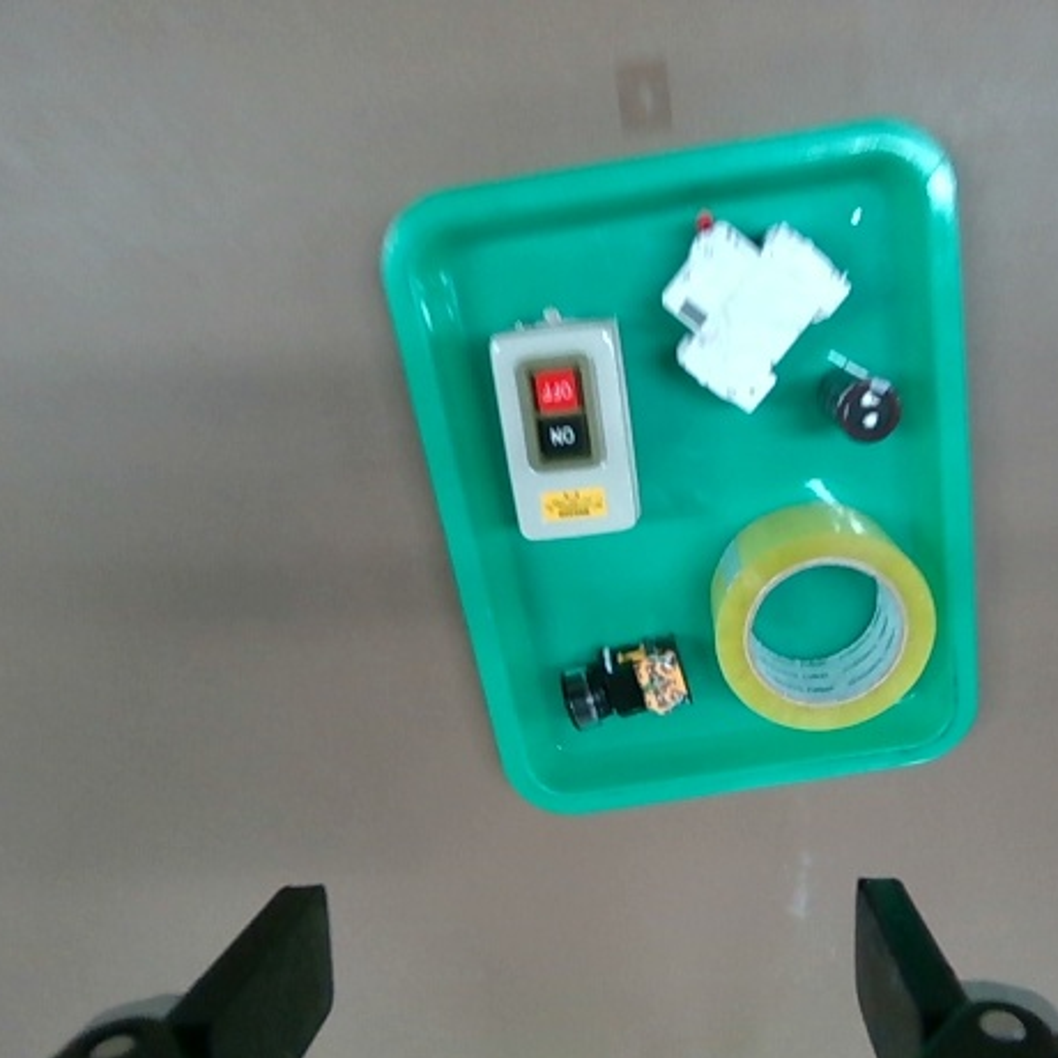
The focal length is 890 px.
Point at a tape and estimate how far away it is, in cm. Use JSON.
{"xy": [854, 684], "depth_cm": 46.6}
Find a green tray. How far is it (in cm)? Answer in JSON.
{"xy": [587, 242], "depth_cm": 42.4}
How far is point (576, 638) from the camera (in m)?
0.496
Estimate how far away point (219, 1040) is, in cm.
11.5
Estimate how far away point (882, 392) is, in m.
0.402
